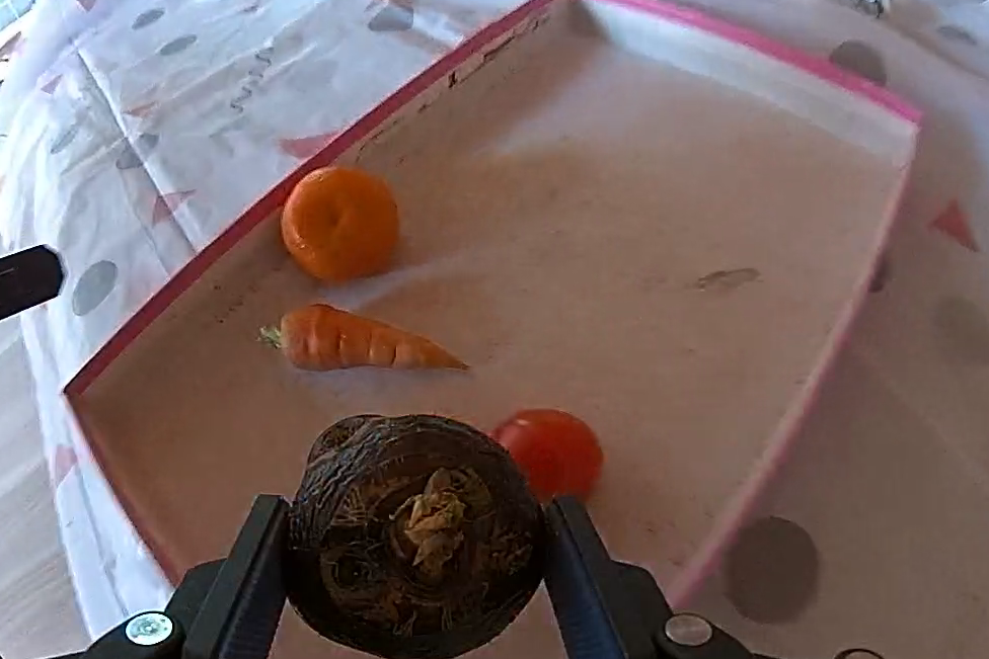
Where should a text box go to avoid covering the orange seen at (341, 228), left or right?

right

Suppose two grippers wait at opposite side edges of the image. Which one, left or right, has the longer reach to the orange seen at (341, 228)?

right

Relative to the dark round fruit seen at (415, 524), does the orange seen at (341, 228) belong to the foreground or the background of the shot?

the background

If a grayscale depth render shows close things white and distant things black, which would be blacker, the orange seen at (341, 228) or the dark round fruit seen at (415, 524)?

the orange

